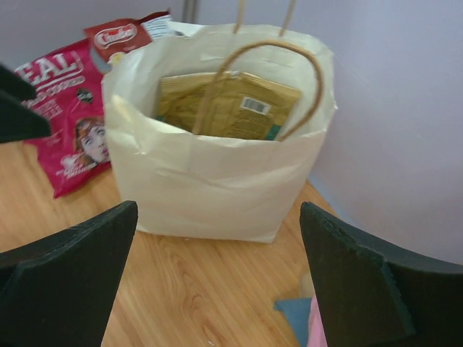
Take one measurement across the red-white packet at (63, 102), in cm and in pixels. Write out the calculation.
True size: about 23.7 cm
Endpoints: (55, 50), (77, 188)
Size in pixels = sqrt((77 - 55)^2 + (188 - 50)^2) = 140 px
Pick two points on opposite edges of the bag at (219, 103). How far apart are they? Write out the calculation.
True size: about 30.0 cm
Endpoints: (214, 26), (229, 238)
Size in pixels = sqrt((229 - 214)^2 + (238 - 26)^2) = 213 px
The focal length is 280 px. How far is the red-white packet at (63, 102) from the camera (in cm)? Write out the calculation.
Distance from the camera = focal length * true size / size in pixels = 280 * 23.7 / 140 = 47.4 cm
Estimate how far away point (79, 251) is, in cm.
9.2
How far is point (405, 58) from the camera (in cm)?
38.5
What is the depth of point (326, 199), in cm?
61.2
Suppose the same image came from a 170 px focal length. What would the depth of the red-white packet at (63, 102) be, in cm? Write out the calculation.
Distance from the camera = focal length * true size / size in pixels = 170 * 23.7 / 140 = 28.8 cm
